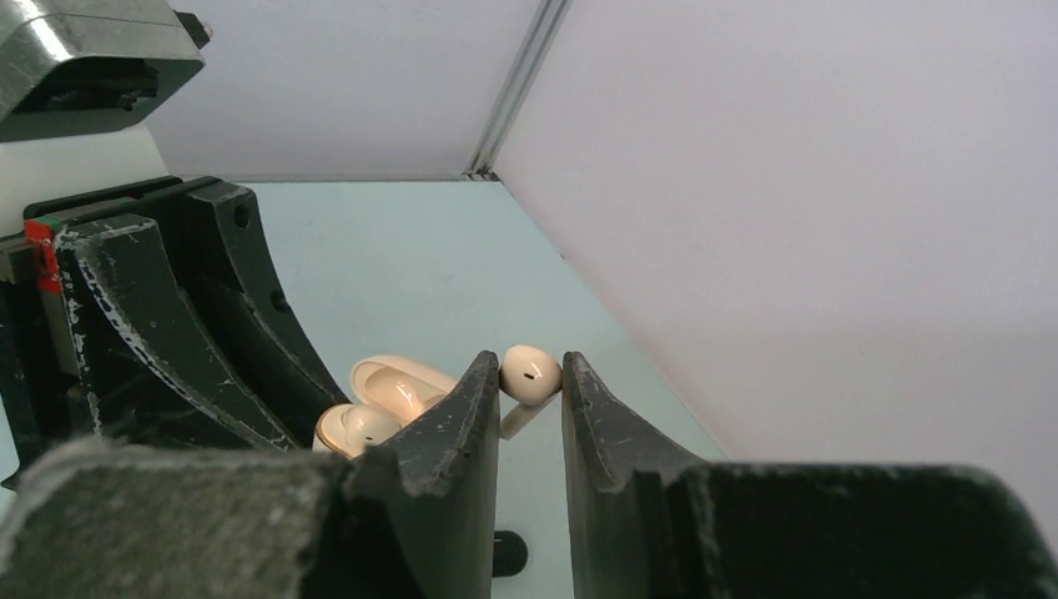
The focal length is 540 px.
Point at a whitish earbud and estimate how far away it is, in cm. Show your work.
Position in the image: (530, 371)
Endpoints: (530, 346), (530, 421)
Size in pixels = 421 - 346 = 75 px
Real size ≈ 2.1 cm
Distance from the camera = focal length × real size / size in pixels = 540 × 2.1 / 75 = 15.1 cm
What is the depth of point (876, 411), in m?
0.61
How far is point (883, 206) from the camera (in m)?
0.58
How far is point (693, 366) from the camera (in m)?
0.77
